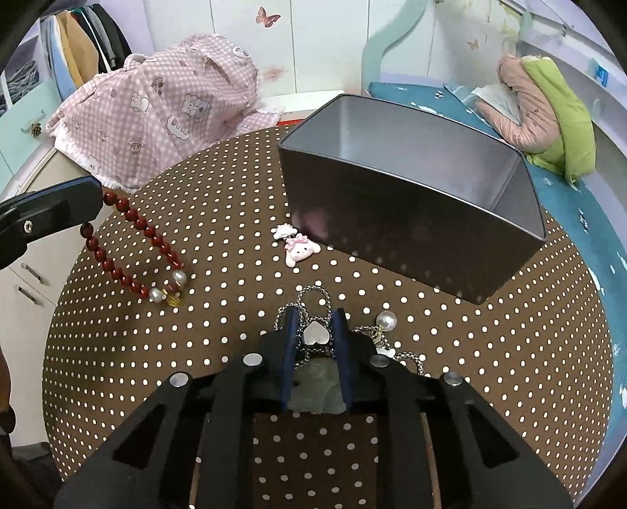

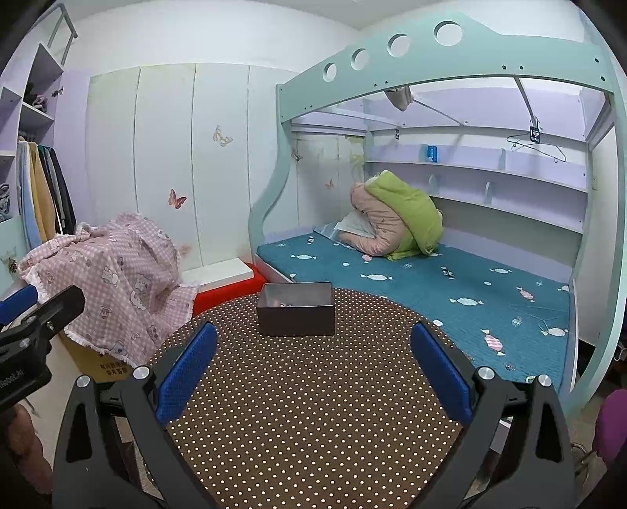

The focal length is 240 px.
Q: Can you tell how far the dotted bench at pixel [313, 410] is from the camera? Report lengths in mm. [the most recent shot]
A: 280 millimeters.
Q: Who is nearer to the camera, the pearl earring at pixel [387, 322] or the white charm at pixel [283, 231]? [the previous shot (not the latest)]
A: The pearl earring.
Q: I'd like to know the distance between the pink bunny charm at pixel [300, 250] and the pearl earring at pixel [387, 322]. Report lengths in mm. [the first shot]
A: 67 millimeters.
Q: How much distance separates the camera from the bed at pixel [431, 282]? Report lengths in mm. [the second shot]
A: 1165 millimeters.
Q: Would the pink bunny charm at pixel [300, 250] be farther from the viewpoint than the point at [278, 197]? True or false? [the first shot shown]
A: False.
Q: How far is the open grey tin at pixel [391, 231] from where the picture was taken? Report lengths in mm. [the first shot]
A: 120 millimeters.
